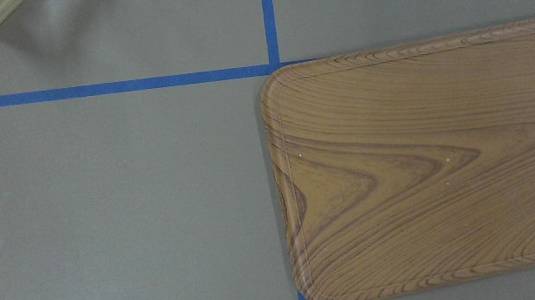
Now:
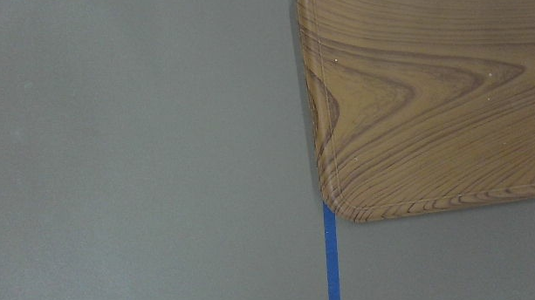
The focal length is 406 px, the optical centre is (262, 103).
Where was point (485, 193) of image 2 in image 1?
[451, 274]
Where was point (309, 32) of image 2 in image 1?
[273, 130]
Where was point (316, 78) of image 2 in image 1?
[282, 174]
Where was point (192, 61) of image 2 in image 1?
[164, 162]
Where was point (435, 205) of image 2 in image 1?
[404, 289]
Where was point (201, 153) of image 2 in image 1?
[177, 251]
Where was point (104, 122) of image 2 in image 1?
[82, 226]
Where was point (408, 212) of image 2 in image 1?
[379, 297]
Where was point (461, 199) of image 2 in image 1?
[428, 281]
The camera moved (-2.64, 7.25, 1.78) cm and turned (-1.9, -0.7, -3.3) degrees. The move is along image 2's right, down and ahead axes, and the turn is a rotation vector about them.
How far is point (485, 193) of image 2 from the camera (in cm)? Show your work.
In image 1: (451, 274)
Lens distortion: small
With the camera's turn undone = (451, 274) rotated by (1.9, 0.7, 3.3) degrees = (445, 270)
Disparity in y = 270 - 193 = 77 px
Pixels from centre = 270 - 103 = 167 px
Depth = (focal length * move down - pixels from centre * move ahead) / disparity = (406 * 7.25 - 167 * 1.78) / 77 = (2943.5 - 297.26) / 77 = 2646.24 / 77 = 34.4 cm
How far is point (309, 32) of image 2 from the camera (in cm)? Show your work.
In image 1: (273, 130)
Lens distortion: small
With the camera's turn undone = (273, 130) rotated by (1.9, 0.7, 3.3) degrees = (277, 117)
Disparity in y = 117 - 32 = 85 px
Pixels from centre = 117 - 103 = 14 px
Depth = (focal length * move down - pixels from centre * move ahead) / disparity = (406 * 7.25 - 14 * 1.78) / 85 = (2943.5 - 24.92) / 85 = 2918.58 / 85 = 34.3 cm
